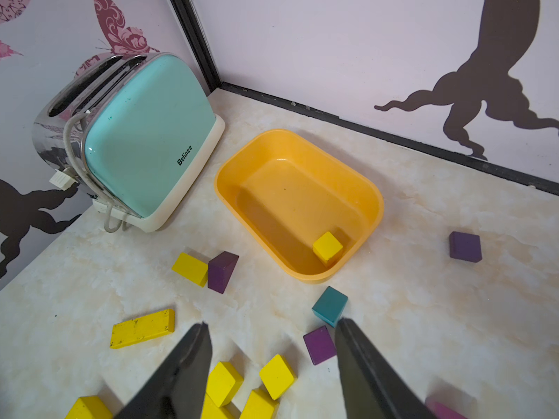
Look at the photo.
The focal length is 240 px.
1. From this vantage point, how far off is the spot at x=464, y=234 (mm)? Reply in plain English.
The depth is 319mm.
2. Which of the spot at x=2, y=402 and the spot at x=514, y=302 is at the front, depth-wise? Reply in plain English.
The spot at x=514, y=302 is closer to the camera.
3. Please report the distance between the lens and the spot at x=60, y=392. Report lengths in mm. Reply in plain English.
Around 327mm.
